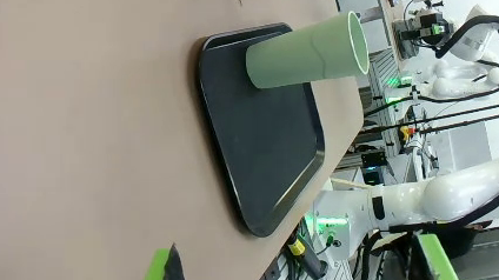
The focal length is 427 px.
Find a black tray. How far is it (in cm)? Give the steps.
Location: (263, 128)
Edges: (234, 32), (292, 206)
Span in the image = √((292 - 234)² + (206 - 32)²) = 183 px
Physical span ≈ 26.4 cm
Distance = focal length · physical span / span in the image = 427 · 26.4 / 183 = 61.6 cm
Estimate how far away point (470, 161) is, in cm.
254.0
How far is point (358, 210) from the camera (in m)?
1.04
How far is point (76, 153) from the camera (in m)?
0.30
